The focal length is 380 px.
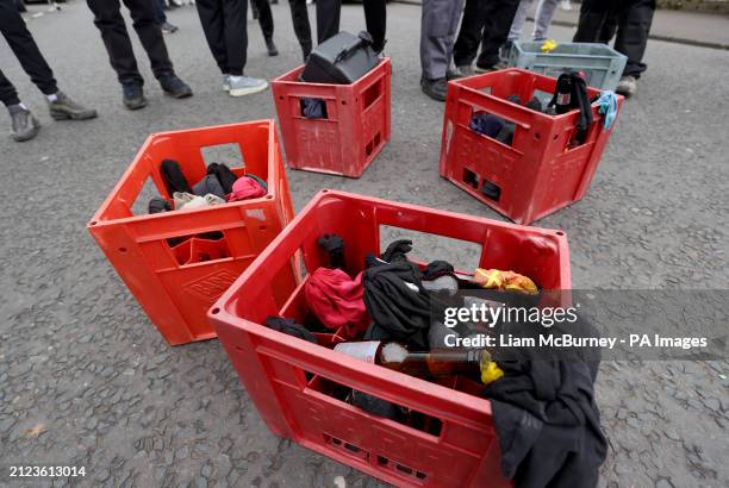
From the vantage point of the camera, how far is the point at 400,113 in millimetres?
2859

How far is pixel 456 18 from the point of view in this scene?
264 centimetres

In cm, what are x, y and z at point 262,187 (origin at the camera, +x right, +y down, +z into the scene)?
(-37, -20, 136)

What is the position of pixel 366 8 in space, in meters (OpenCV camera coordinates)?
(0.02, -2.01, 3.22)

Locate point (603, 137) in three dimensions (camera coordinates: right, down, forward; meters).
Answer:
(1.05, -0.47, 1.66)

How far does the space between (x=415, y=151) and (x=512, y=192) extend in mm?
858

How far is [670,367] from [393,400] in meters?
1.09

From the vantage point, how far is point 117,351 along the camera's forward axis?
1321 millimetres

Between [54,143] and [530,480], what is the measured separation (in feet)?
11.2

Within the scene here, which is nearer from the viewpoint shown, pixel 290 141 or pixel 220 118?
pixel 290 141

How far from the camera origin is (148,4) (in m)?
2.74

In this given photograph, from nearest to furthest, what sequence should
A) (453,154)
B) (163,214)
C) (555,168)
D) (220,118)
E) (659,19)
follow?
(163,214) → (555,168) → (453,154) → (220,118) → (659,19)

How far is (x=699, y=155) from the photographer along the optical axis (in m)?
2.29

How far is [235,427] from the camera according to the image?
111 cm

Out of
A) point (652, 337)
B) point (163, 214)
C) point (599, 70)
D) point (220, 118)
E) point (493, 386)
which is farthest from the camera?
point (220, 118)

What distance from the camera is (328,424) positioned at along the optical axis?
35.8 inches

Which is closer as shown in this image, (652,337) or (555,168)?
(652,337)

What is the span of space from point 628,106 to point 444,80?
143 cm

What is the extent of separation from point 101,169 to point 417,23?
5.14 m

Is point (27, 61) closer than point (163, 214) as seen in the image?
No

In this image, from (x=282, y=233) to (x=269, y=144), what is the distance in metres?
0.47

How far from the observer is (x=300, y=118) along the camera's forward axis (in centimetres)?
202

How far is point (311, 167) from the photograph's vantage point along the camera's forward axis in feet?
7.29
